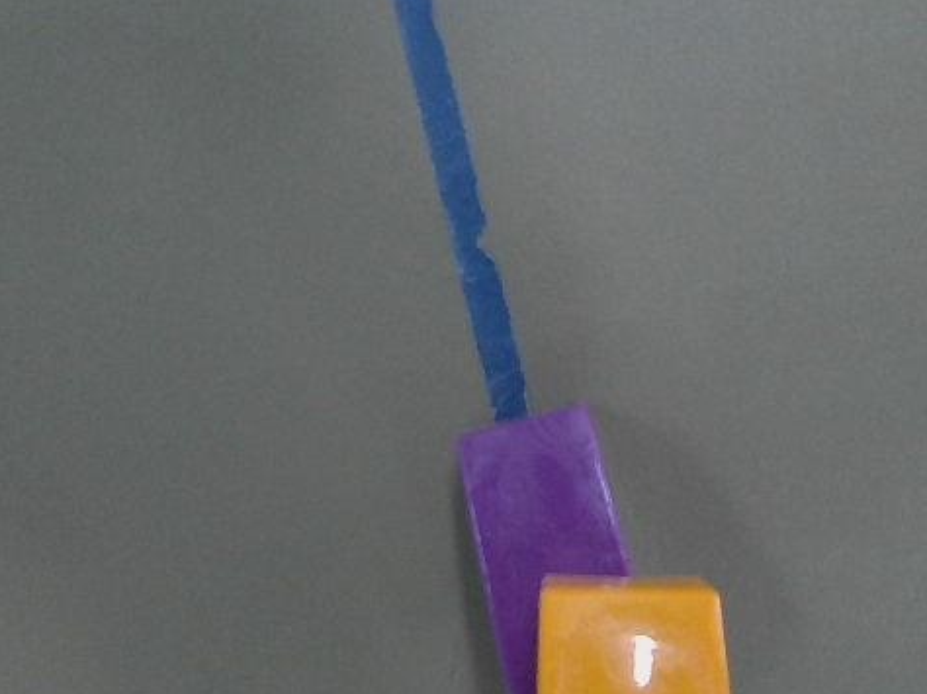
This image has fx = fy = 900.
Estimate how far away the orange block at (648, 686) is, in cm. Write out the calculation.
Real size ≈ 3.2 cm
Opposite edges: (538, 686), (728, 686)
Size in pixels = 728 - 538 = 190 px
Depth = focal length · real size / size in pixels = 900 · 3.2 / 190 = 15.2 cm
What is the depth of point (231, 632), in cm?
22.3
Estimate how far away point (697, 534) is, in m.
0.224
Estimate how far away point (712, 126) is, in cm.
22.8
